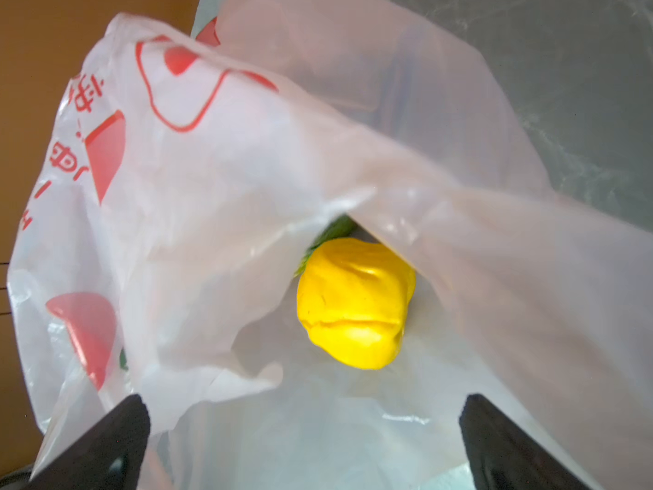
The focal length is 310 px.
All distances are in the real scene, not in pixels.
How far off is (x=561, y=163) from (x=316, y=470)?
273 mm

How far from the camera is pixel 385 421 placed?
23.3 centimetres

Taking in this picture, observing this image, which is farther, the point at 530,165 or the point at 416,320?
the point at 416,320

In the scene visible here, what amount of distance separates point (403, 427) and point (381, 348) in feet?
0.286

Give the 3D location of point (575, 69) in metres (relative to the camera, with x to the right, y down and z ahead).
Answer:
(0.137, -0.090, 0.176)

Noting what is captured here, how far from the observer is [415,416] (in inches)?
8.72

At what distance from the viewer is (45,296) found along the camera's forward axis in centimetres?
16.7

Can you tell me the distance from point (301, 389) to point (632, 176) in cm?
25.6

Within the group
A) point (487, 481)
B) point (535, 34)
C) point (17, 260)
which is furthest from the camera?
point (535, 34)

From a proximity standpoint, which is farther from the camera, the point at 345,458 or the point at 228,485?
the point at 228,485

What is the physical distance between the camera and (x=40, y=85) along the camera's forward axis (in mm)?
327

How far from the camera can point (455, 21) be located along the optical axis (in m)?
0.208

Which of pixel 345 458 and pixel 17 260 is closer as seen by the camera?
pixel 17 260

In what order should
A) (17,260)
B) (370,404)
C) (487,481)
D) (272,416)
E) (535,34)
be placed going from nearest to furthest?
(487,481), (17,260), (535,34), (370,404), (272,416)

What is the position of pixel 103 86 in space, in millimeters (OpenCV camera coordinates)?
(-102, -67, 134)

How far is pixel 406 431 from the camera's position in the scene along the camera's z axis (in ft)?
0.739

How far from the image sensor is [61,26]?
1.043 feet

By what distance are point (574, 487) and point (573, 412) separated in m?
0.145

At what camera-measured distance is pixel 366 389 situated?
9.48 inches

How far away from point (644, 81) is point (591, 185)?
0.051 m

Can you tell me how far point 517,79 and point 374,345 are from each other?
6.65 inches

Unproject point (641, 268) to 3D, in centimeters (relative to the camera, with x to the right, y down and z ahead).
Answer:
(15.4, 1.1, 16.2)

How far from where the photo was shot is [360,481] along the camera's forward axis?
0.244 m
